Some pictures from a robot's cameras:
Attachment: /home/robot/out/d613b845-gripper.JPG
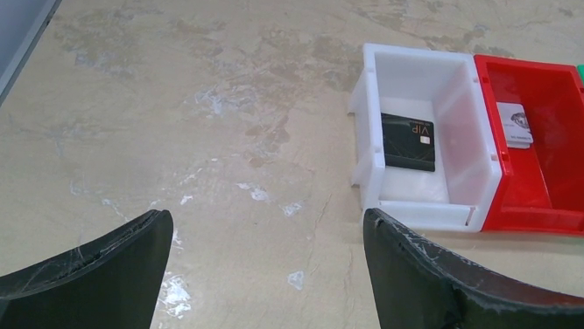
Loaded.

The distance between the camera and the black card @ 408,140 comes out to 43 cm.
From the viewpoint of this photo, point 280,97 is 44 cm away.
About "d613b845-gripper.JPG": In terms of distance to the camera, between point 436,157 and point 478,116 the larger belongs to point 436,157.
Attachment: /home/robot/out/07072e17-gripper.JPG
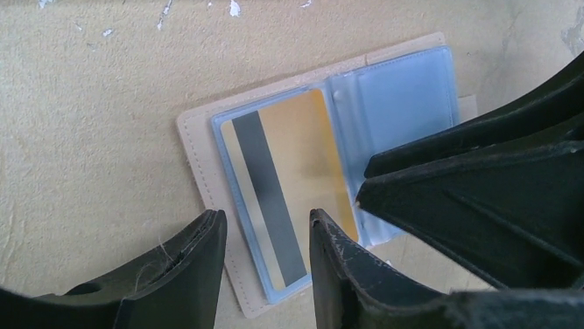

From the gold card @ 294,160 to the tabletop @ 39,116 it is 11 cm.
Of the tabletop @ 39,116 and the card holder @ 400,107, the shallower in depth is the tabletop.
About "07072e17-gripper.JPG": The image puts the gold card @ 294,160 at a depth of 19 cm.
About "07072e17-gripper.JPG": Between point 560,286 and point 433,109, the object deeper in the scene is point 433,109.
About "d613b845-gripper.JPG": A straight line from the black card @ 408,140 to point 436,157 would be 4 cm long.
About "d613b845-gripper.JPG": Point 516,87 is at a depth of 43 cm.
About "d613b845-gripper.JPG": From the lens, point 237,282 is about 35 cm away.
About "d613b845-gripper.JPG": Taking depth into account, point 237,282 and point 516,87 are 37 cm apart.
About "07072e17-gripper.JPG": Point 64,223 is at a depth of 14 cm.
